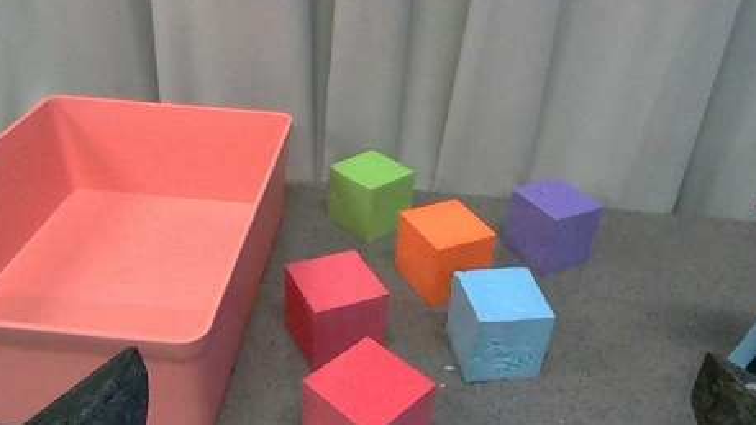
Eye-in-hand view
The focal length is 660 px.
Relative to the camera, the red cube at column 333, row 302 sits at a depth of 0.462 meters.
